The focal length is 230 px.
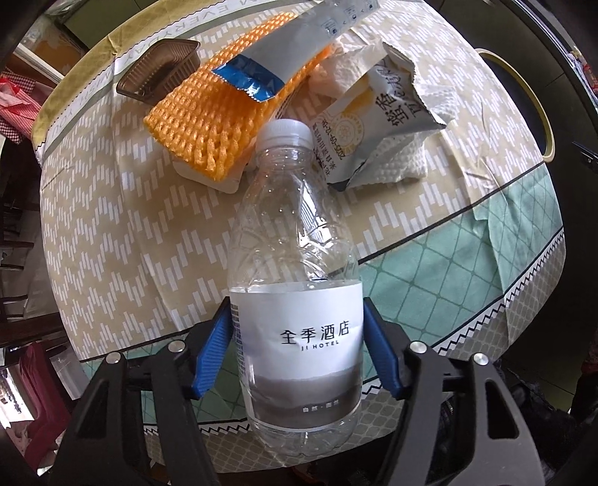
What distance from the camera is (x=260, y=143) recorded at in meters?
0.11

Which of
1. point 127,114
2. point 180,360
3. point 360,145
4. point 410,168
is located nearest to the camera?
point 180,360

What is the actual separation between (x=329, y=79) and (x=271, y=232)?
0.353ft

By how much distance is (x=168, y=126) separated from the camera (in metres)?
0.10

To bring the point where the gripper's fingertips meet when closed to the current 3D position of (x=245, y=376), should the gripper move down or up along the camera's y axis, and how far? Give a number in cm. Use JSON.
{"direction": "down", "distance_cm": 2.3}

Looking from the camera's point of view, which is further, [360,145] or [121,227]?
[121,227]

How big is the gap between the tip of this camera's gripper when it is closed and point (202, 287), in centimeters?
6.3

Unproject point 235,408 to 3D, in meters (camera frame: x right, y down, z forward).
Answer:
(-0.047, 0.125, 0.139)

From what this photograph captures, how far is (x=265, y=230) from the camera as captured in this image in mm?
98

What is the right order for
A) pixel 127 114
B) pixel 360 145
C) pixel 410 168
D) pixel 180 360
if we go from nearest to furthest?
pixel 180 360 → pixel 360 145 → pixel 410 168 → pixel 127 114

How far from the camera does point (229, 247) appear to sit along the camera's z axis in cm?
14.2

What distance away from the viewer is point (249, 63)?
0.09m

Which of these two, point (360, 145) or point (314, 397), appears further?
point (360, 145)

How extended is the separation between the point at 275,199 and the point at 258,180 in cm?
1.5

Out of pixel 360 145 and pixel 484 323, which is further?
pixel 484 323

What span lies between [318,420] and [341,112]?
0.484 ft

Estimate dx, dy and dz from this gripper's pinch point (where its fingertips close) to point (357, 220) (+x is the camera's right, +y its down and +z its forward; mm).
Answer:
(38, -50, 10)

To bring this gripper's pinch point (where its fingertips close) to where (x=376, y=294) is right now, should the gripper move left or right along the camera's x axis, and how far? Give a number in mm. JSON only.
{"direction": "right", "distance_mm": 51}

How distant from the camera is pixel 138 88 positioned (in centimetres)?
14.2

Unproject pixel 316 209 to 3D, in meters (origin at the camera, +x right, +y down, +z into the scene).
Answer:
(0.009, -0.016, 0.103)

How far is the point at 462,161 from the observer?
0.14 metres

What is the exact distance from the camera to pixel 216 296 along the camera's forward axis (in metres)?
0.14

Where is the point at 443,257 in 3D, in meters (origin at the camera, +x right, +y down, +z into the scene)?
(0.103, 0.009, 0.138)

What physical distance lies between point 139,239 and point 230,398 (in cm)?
13.7

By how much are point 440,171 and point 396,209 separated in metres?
0.05

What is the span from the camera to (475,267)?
0.14 meters

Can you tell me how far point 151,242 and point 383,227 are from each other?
160 millimetres
